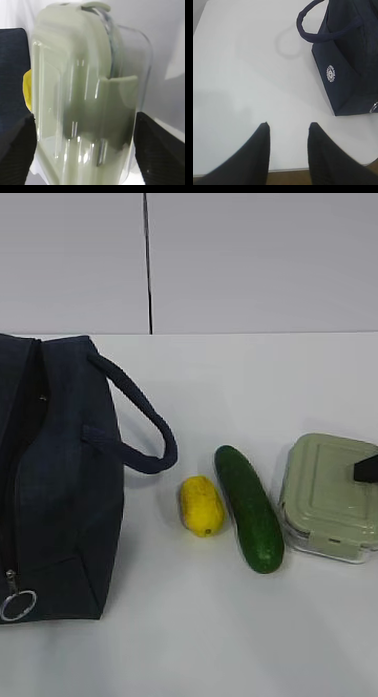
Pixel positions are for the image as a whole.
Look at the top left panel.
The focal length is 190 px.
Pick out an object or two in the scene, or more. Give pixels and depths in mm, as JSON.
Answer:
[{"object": "box", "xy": [81, 96], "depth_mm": 99}]

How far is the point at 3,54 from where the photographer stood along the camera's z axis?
0.333m

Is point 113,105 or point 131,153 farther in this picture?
point 131,153

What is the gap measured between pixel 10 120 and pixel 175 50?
0.305 m

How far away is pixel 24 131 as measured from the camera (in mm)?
98

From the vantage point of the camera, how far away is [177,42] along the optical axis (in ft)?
0.369

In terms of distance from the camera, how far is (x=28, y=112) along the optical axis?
356 millimetres

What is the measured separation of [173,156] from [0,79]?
0.316 m

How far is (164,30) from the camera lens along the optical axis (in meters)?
0.119

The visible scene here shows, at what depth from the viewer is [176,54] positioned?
0.114m

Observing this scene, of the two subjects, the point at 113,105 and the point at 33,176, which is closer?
the point at 113,105

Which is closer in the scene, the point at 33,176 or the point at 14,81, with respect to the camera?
the point at 14,81

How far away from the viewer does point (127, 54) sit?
0.485 ft

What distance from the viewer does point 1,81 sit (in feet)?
1.064

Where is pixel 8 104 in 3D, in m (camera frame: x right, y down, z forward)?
(-0.148, 0.021, 0.331)

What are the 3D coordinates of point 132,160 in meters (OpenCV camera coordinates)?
(0.033, 0.056, 0.161)

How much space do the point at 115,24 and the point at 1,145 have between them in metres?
0.121

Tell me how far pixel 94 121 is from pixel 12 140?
4.0cm
